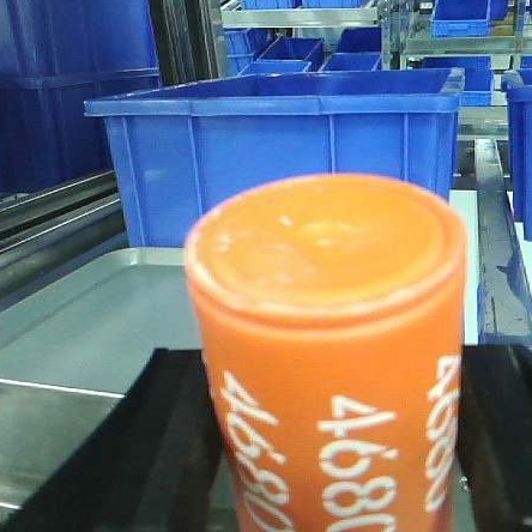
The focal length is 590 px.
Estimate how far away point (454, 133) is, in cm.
57.7
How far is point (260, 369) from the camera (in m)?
0.081
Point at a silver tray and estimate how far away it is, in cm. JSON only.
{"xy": [68, 316], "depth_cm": 50.2}
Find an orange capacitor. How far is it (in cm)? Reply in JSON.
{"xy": [330, 304], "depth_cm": 7.7}
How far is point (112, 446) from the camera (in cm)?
8.5
